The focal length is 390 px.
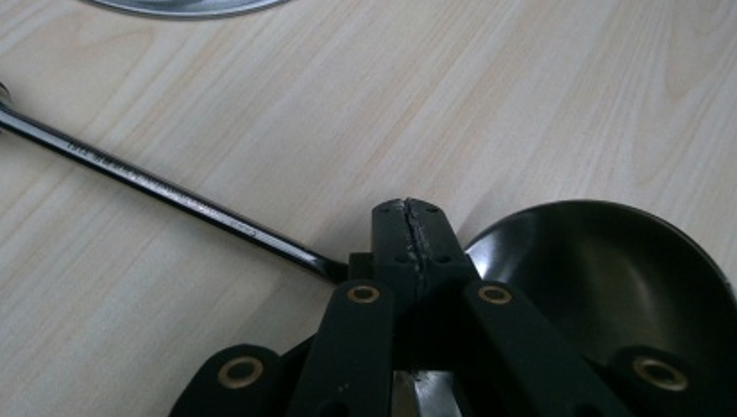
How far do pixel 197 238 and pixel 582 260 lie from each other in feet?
0.359

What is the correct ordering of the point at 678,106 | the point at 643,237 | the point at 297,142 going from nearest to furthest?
the point at 643,237 < the point at 297,142 < the point at 678,106

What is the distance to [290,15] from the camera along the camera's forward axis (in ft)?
0.451

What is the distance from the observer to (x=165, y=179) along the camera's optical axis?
0.381 ft

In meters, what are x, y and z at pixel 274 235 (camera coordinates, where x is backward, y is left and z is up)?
(-0.115, 0.028, -0.008)

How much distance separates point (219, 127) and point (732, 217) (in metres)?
0.184

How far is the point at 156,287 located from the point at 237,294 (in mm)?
22

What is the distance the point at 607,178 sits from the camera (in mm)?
138

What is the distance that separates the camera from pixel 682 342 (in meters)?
0.103

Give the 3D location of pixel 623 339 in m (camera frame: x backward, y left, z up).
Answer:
(-0.102, -0.068, -0.035)

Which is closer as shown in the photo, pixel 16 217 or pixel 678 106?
pixel 16 217

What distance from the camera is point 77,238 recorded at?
0.360 feet

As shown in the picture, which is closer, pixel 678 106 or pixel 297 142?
pixel 297 142

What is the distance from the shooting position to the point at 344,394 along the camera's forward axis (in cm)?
4.9

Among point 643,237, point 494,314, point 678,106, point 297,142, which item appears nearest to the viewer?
point 494,314

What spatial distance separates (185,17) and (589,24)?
0.153 metres

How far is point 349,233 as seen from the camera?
12.1cm

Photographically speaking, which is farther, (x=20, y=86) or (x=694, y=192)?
(x=694, y=192)

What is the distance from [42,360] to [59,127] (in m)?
0.066

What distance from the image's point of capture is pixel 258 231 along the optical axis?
11.4 centimetres

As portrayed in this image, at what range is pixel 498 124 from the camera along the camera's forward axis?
137 millimetres

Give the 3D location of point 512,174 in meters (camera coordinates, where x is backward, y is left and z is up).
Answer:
(-0.133, -0.049, 0.012)

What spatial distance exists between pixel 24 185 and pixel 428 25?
14.0cm
